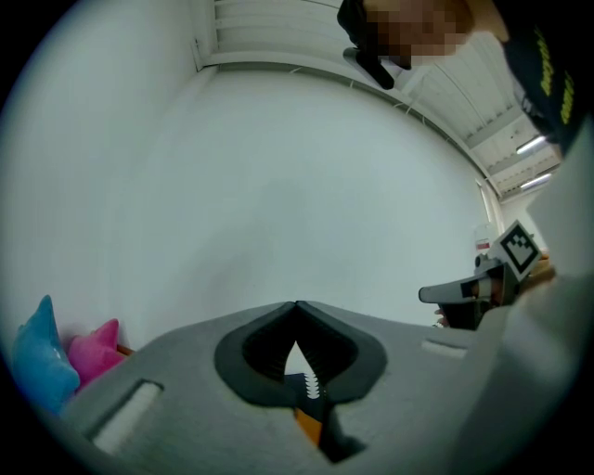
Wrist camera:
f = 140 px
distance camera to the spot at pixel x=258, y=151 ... 57.9cm
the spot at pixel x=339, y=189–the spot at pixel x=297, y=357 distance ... 73.4cm
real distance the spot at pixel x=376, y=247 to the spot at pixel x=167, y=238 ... 88.8cm
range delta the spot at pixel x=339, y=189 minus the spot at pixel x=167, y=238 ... 18.5cm
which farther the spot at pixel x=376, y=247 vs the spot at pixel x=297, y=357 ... the spot at pixel x=376, y=247
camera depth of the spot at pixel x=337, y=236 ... 57.0cm
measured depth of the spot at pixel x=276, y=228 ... 52.7cm
